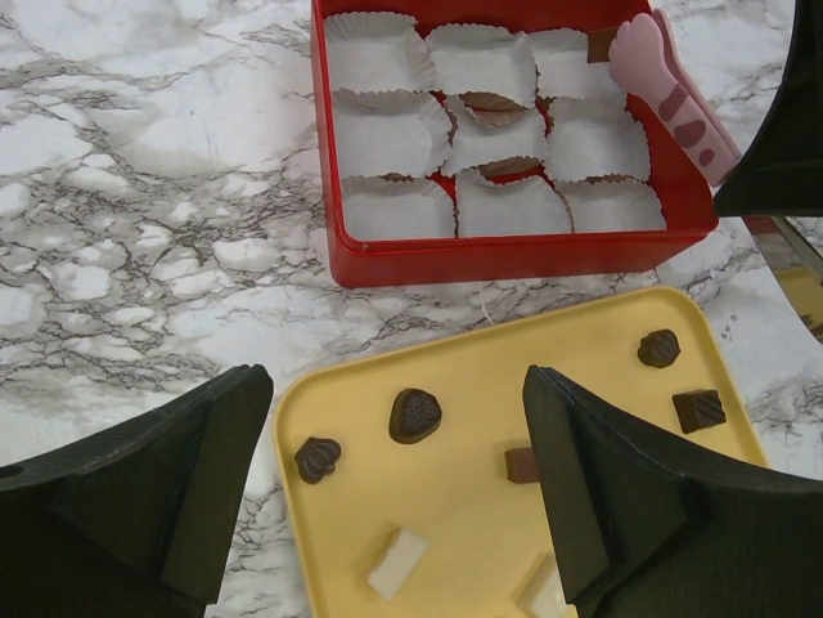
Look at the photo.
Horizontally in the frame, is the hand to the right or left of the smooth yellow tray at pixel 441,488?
left
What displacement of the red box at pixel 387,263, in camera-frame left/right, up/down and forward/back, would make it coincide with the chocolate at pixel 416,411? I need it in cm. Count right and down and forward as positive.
[1.6, 8.6, 0.3]
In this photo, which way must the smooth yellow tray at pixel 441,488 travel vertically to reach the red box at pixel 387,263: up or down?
up
